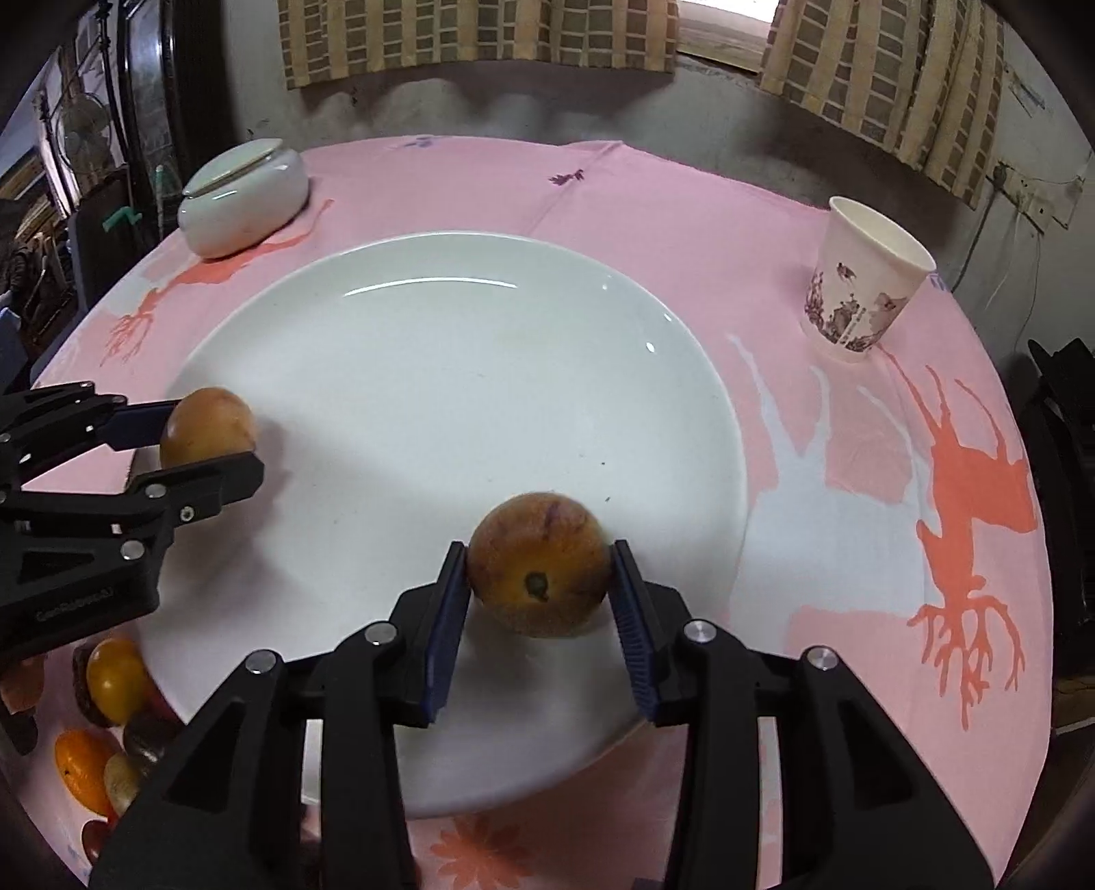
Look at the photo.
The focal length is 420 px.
Input: Which side of the paper cup would I tap, right or left as seen in the image, to move it farther from the white jar?
Output: Left.
Input: Shove the white jar toward the brownish round fruit at <538, 554>: does it go left or right in this picture?
Output: Right.
Input: Seen from the camera, which direction should I sweep my arm to get from the brownish round fruit at <538, 554> over to the paper cup: right or left?
Output: Right.
Input: With fake shallow focus locked on the nearest part of the scene, which of the brownish round fruit at <538, 554> or the white jar would look softer?
Output: The white jar.
